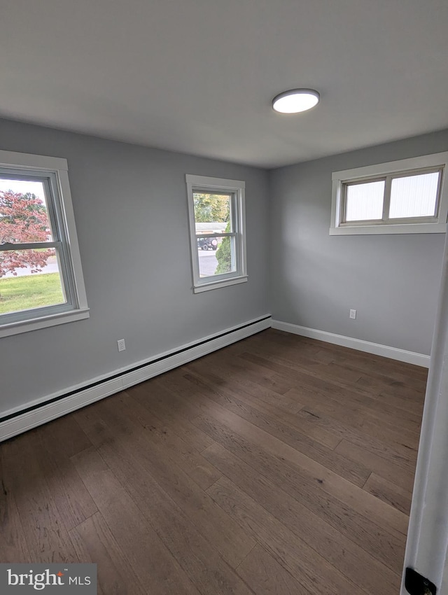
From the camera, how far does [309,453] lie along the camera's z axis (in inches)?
75.9

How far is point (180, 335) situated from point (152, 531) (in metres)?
1.99

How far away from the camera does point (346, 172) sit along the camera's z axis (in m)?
3.19

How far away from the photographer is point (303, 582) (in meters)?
1.23

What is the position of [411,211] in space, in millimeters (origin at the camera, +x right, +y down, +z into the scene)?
(1998, -912, 2906)

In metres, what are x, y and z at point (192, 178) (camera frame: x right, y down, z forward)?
(-0.36, -1.34, 3.07)

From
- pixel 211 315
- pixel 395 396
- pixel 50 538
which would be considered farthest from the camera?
pixel 211 315

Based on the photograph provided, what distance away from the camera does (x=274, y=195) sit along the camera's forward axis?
399 centimetres

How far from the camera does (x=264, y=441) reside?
206 cm

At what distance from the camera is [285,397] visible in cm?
259

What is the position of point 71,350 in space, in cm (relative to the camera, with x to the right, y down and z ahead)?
(-137, 47, 245)

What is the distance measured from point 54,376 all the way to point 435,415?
107 inches

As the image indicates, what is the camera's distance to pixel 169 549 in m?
1.37

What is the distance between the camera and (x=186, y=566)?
4.26ft

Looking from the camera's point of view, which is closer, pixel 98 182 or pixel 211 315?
pixel 98 182

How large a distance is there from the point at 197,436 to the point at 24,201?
2.28 meters

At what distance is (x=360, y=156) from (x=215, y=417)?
3154 mm

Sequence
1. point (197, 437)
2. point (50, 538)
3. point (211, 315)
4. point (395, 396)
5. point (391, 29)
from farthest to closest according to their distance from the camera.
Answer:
1. point (211, 315)
2. point (395, 396)
3. point (197, 437)
4. point (50, 538)
5. point (391, 29)

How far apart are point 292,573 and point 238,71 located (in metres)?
2.53

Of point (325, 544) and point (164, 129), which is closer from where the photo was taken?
point (325, 544)

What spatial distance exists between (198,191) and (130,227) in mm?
1042

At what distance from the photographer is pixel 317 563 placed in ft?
4.26

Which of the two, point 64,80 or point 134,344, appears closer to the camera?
point 64,80
